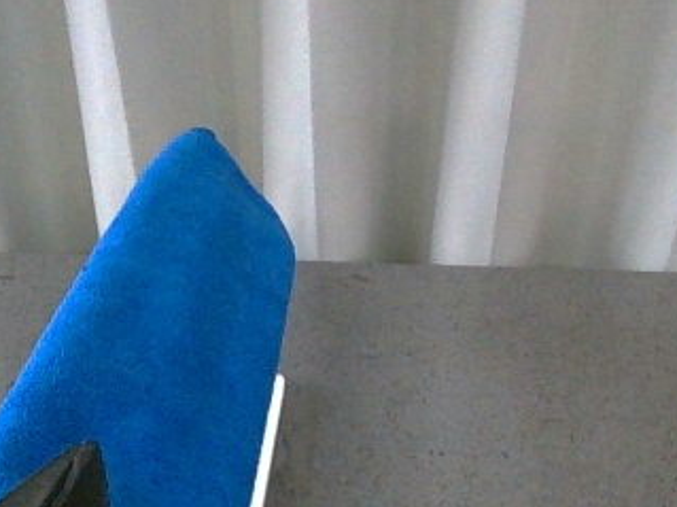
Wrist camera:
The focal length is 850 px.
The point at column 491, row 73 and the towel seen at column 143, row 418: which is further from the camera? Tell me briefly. It's the point at column 491, row 73.
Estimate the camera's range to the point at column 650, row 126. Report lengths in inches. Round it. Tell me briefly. 27 inches, roughly.
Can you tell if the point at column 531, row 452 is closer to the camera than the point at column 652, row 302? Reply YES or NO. YES.
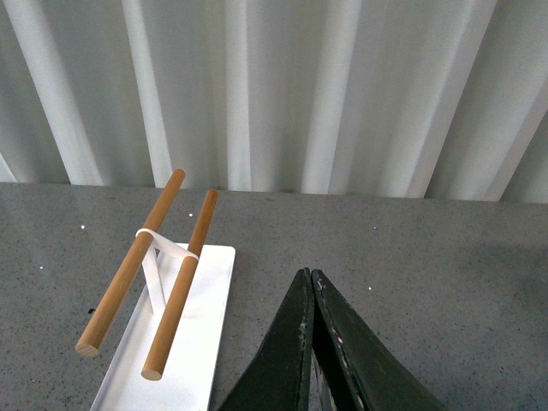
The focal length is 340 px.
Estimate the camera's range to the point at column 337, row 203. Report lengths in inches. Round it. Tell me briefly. 25 inches, roughly.
